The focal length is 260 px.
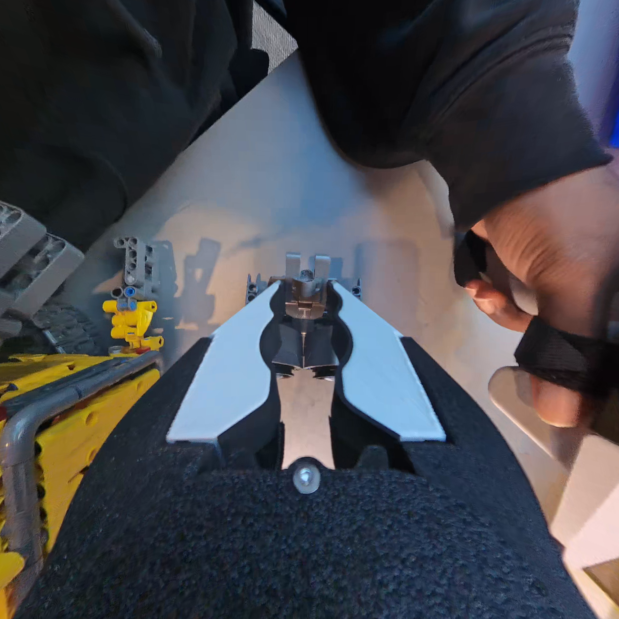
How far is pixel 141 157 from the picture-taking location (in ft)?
0.532

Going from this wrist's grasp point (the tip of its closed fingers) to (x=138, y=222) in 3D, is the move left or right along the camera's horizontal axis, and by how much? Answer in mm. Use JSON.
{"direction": "left", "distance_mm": 126}

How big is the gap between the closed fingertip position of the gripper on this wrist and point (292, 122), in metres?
0.128

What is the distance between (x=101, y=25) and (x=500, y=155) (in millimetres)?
183

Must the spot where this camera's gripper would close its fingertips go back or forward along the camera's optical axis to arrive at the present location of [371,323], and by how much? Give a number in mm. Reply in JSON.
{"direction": "back", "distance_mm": 51}

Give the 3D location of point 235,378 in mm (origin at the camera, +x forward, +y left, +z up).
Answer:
(78, 22, -21)

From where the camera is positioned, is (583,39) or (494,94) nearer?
(494,94)

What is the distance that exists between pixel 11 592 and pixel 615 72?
1.447ft

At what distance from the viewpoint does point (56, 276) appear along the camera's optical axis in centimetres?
9.8

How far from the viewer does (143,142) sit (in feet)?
0.517

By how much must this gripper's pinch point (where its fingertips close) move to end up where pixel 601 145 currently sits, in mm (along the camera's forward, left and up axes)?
(48, -226, 113)

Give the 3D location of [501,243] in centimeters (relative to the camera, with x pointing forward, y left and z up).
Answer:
(12.8, -9.5, 3.2)

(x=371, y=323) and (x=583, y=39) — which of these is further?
(x=583, y=39)

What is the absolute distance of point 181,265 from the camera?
0.642 feet

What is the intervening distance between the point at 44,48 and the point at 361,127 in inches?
6.25

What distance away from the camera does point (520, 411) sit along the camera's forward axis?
123 millimetres

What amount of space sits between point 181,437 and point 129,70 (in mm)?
175

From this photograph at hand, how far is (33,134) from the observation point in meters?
0.120

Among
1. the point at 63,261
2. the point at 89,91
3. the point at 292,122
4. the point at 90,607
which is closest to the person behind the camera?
the point at 90,607

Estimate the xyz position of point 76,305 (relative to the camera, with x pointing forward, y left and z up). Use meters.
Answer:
(0.195, 0.175, 0.003)

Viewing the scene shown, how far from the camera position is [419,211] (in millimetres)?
200

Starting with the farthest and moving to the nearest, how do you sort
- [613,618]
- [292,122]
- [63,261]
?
[613,618] → [292,122] → [63,261]

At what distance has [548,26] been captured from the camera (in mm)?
105

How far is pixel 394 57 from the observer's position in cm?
14.0

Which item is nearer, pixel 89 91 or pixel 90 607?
pixel 90 607

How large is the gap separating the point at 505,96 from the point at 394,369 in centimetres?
13.0

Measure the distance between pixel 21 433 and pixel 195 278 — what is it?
13.1cm
